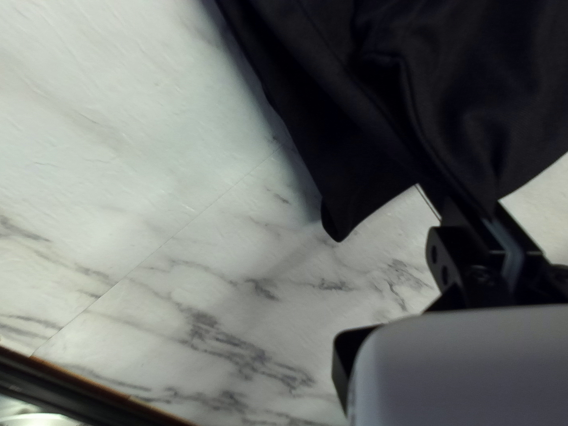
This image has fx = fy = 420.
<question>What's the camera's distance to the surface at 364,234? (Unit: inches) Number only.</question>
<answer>11.6</answer>
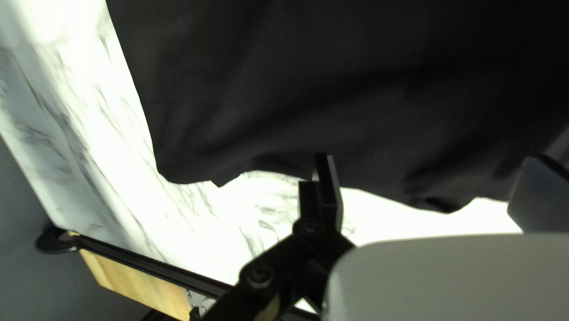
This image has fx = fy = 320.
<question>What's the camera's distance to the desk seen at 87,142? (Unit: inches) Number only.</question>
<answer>15.9</answer>
